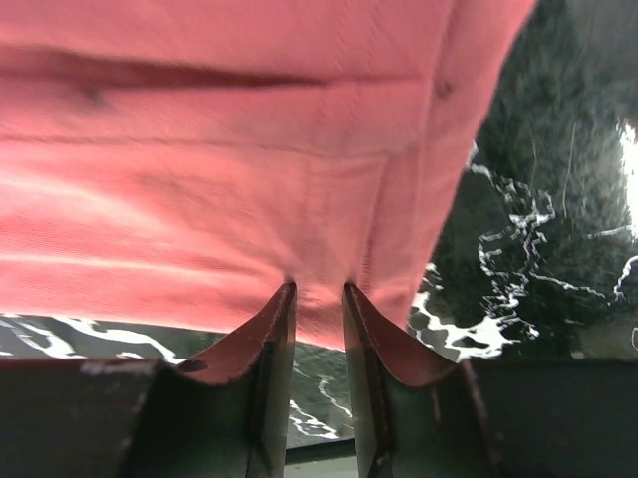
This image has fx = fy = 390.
<question>Who's closer to the camera, point [310, 161] or point [301, 380]?</question>
<answer>In the comparison between point [310, 161] and point [301, 380], the closer to the camera is point [310, 161].</answer>
<question>the depth at point [429, 332]?</question>
<answer>From the look of it, point [429, 332] is 17.6 centimeters from the camera.</answer>
<question>How much distance lies between point [477, 296] and point [193, 212], point to point?</question>
<answer>The Euclidean distance from point [477, 296] to point [193, 212] measures 11.1 centimeters.</answer>
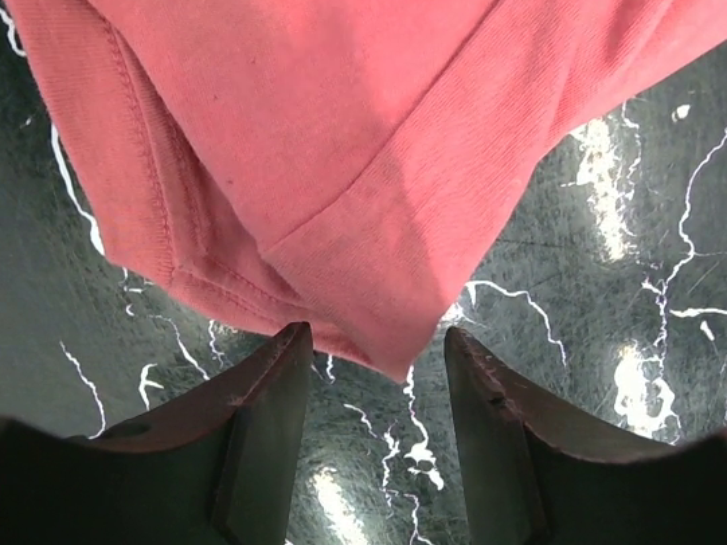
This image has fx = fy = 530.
<question>Who's closer to the camera, point [214, 239] or point [217, 14]?</question>
<answer>In the comparison between point [214, 239] and point [217, 14], the closer to the camera is point [217, 14].</answer>
<question>the depth at point [63, 112]?</question>
<answer>From the look of it, point [63, 112] is 12.6 centimeters from the camera.</answer>
<question>How much distance lies between point [63, 112] and point [683, 352], point to point?</question>
<answer>The Euclidean distance from point [63, 112] to point [683, 352] measures 22.3 centimeters.</answer>
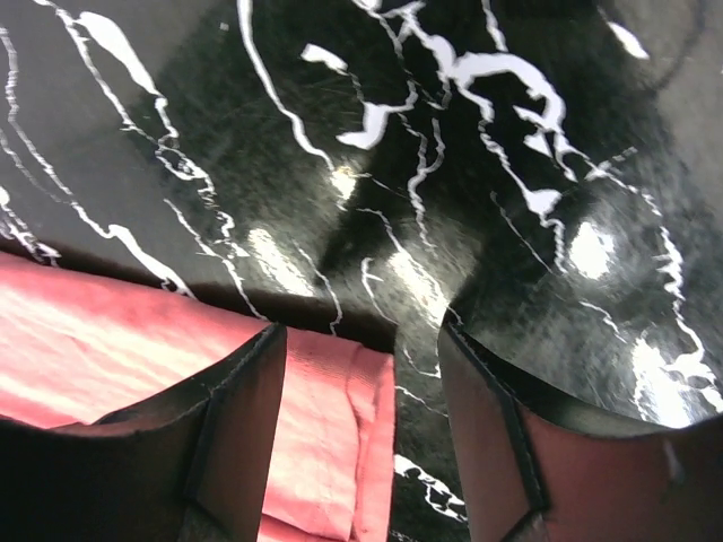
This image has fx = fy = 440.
<question>Who's closer to the camera, point [375, 378] or point [346, 78]?</question>
<answer>In the comparison between point [375, 378] and point [346, 78], the closer to the camera is point [346, 78].</answer>
<question>the depth at point [292, 273]?</question>
<answer>From the look of it, point [292, 273] is 15.6 centimeters from the camera.</answer>
<question>How much distance lies between point [346, 78] and point [375, 378], point to point?</question>
<answer>The Euclidean distance from point [346, 78] to point [375, 378] measures 9.9 centimeters.</answer>
